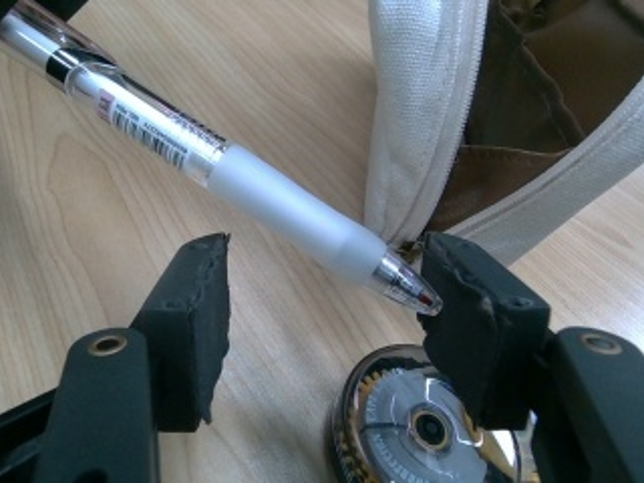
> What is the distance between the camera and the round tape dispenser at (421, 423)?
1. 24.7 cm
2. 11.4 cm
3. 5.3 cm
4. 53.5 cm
2. 11.4 cm
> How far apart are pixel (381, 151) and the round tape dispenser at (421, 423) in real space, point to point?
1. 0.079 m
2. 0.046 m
1. 0.079 m
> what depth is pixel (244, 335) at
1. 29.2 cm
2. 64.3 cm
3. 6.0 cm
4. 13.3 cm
4. 13.3 cm
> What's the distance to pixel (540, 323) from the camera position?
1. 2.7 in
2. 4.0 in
1. 2.7 in
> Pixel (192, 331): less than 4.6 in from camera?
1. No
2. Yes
2. Yes
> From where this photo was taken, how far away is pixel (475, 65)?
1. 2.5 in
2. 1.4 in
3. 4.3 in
3. 4.3 in
